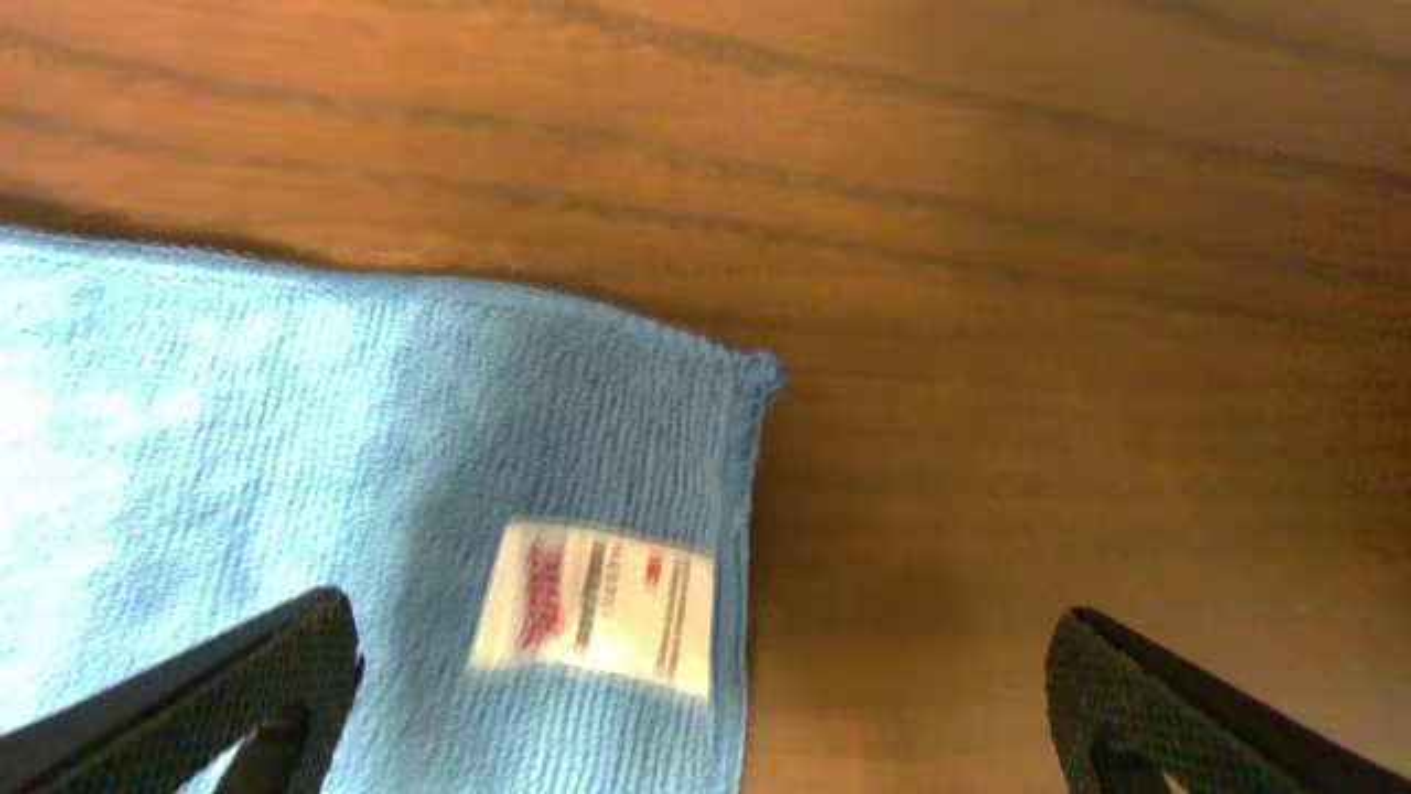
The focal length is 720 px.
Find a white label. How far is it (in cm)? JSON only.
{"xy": [600, 598], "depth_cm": 11.2}
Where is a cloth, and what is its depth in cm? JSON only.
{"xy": [287, 428], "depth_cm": 11.4}
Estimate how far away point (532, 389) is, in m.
0.115
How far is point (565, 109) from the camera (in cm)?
11.9
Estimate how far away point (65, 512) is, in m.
0.112
